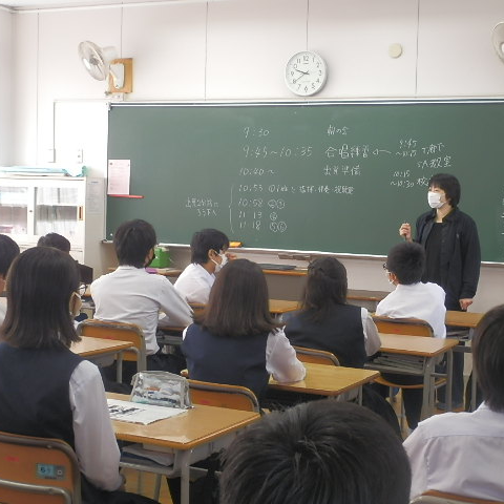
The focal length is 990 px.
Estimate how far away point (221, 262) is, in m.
5.510
